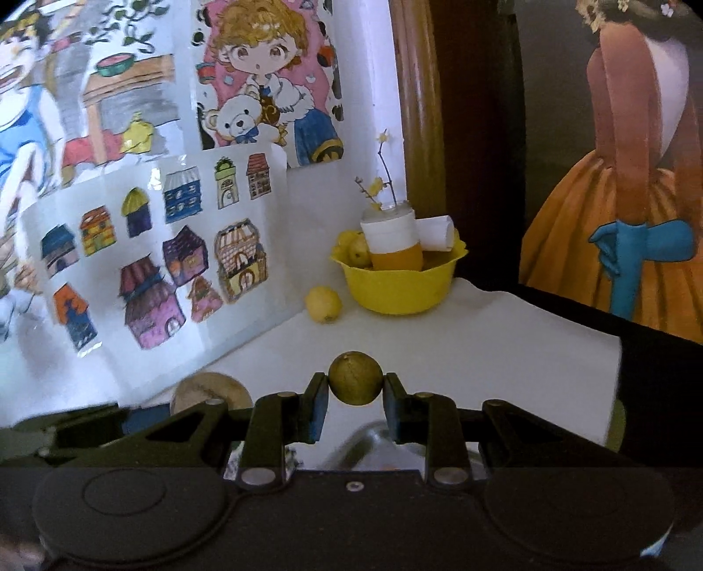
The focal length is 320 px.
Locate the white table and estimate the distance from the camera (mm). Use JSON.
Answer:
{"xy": [505, 347], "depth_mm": 415}

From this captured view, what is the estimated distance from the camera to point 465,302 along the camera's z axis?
52.1 centimetres

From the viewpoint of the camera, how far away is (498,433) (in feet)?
0.226

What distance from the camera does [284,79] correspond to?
392 mm

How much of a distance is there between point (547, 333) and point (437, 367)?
18.6 centimetres

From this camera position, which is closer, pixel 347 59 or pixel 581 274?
pixel 347 59

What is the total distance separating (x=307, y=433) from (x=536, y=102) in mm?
711

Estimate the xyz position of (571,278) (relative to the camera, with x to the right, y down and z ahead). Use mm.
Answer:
(487, -53, 621)

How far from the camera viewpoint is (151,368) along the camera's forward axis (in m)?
0.357

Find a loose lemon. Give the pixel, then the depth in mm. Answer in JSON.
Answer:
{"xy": [323, 304], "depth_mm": 496}

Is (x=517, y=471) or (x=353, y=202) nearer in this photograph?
(x=517, y=471)

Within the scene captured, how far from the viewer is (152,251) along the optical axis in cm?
33.2

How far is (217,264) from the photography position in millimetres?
404

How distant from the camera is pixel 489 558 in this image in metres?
0.034

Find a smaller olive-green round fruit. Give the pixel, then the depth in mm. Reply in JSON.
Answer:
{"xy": [356, 378], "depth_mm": 135}

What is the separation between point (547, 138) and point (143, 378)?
0.808m

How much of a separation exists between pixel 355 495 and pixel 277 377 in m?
0.382

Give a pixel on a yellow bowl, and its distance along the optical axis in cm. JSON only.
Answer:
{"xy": [398, 292], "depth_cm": 46.2}

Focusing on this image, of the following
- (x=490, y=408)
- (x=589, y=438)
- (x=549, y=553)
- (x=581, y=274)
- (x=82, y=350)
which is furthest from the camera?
(x=581, y=274)

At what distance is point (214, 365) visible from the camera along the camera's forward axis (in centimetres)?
43.7

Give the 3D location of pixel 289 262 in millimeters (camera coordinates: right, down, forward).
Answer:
(-100, -61, 499)

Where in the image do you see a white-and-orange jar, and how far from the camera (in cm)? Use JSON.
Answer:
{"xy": [393, 246], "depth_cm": 46.8}
